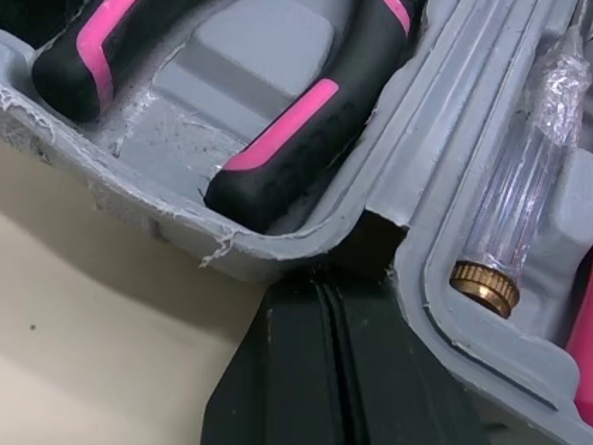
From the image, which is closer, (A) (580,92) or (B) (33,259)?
(B) (33,259)

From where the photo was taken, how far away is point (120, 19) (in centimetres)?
9.1

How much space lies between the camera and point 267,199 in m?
0.085

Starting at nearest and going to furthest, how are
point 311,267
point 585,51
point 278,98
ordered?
point 311,267 → point 278,98 → point 585,51

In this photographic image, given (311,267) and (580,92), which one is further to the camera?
(580,92)

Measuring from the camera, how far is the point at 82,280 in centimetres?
9.3

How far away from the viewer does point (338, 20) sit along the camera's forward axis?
118 millimetres

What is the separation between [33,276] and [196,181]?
3.2cm

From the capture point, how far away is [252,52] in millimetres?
104

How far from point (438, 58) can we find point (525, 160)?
25 mm

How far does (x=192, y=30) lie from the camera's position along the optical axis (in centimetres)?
10.5

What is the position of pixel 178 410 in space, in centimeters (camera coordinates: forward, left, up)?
(8.7, 1.9, -3.0)

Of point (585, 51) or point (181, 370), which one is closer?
point (181, 370)

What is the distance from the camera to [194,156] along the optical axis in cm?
9.7

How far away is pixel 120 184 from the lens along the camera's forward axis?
0.081 meters

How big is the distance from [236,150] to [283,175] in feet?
0.057

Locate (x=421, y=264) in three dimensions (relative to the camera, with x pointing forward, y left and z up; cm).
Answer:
(8.3, -1.8, -0.6)

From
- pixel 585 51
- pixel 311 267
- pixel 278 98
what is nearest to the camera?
pixel 311 267

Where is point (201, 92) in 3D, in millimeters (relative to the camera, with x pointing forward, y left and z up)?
(102, 18, 24)

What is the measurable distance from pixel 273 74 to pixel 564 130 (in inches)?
2.30

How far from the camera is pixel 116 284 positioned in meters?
0.093

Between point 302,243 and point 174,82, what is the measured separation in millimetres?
42

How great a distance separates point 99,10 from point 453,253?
0.068m
